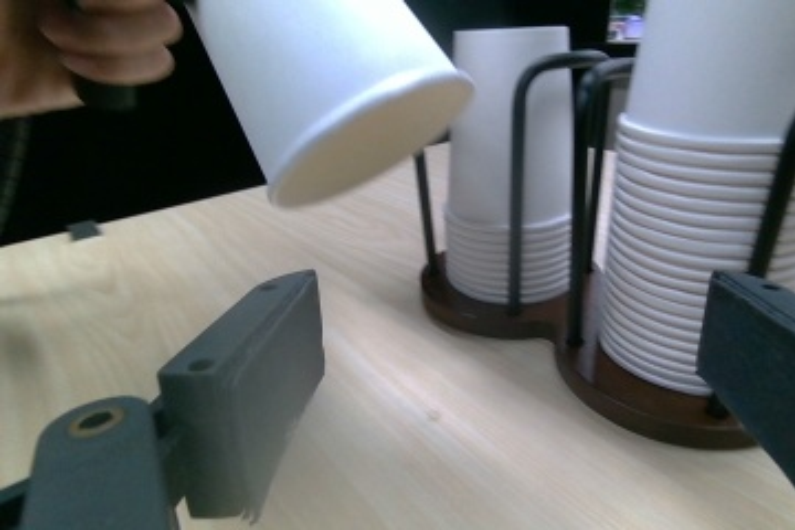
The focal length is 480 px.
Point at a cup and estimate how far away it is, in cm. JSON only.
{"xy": [345, 87], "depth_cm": 12.6}
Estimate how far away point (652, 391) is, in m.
0.19
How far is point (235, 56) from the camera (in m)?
0.14
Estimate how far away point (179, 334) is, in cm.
26.2
